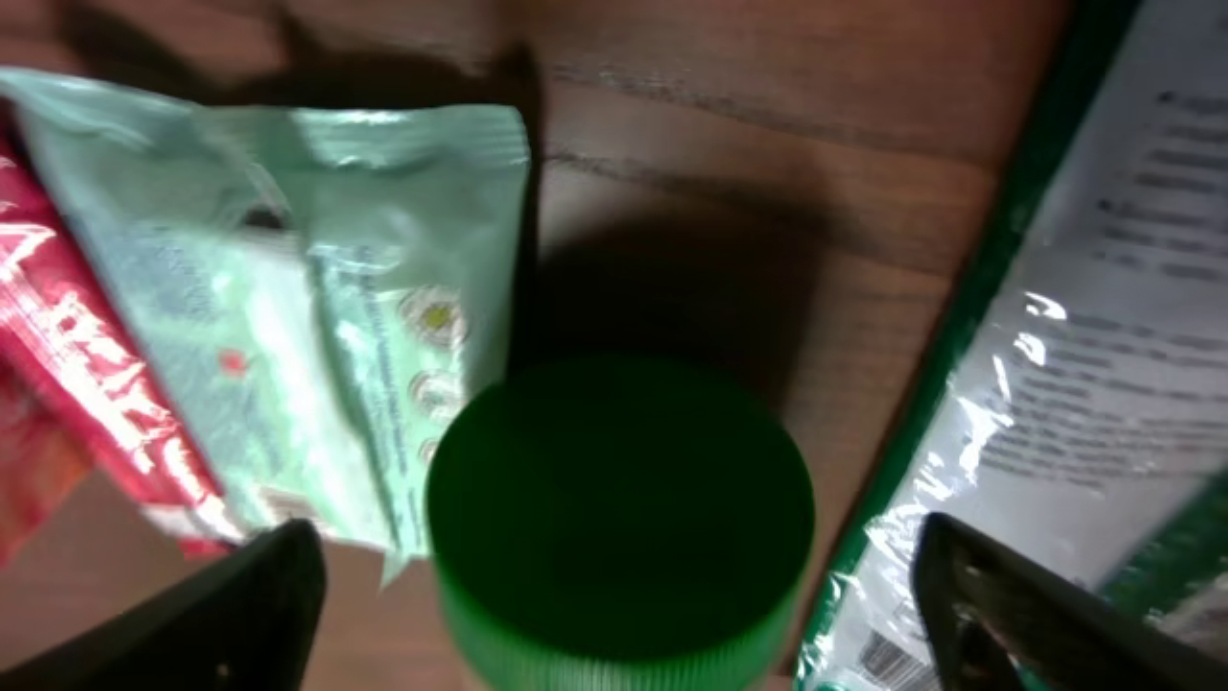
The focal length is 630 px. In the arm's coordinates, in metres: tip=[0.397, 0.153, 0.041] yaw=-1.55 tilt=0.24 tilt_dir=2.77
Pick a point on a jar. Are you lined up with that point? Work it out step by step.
Jar: at (620, 496)
Spot straight below the gripper: (606, 571)
Offset right in the image ≈ 0.001 m
Offset up in the image ≈ 0.004 m
Image right, in the arm's axes = (cos(yaw), sin(yaw)) = (cos(-1.55), sin(-1.55)) = (0.021, -1.000)
Image up, in the arm's axes = (-sin(yaw), cos(yaw)) = (1.000, 0.021)
Move = offset right × image right + offset up × image up = 0.001 × (0.021, -1.000) + 0.004 × (1.000, 0.021) = (0.004, -0.001) m
New position = tip + move = (0.397, 0.153) + (0.004, -0.001) = (0.401, 0.152) m
Length of the move = √(0.004² + (-0.001)²) = 0.004 m
Lined up (within 0.02 m)? 0.004 < 0.02, so yes
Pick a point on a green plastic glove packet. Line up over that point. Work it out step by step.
Green plastic glove packet: at (296, 233)
Spot straight below the gripper: (606, 571)
Offset right in the image ≈ -0.052 m
Offset up in the image ≈ 0.039 m
Image right, in the arm's axes = (cos(yaw), sin(yaw)) = (cos(-1.55), sin(-1.55)) = (0.021, -1.000)
Image up, in the arm's axes = (-sin(yaw), cos(yaw)) = (1.000, 0.021)
Move = offset right × image right + offset up × image up = -0.052 × (0.021, -1.000) + 0.039 × (1.000, 0.021) = (0.038, 0.053) m
New position = tip + move = (0.397, 0.153) + (0.038, 0.053) = (0.435, 0.206) m
Length of the move = √(0.038² + 0.053²) = 0.065 m
Lined up before the move (within 0.02 m)? 0.065 ≥ 0.02, so no
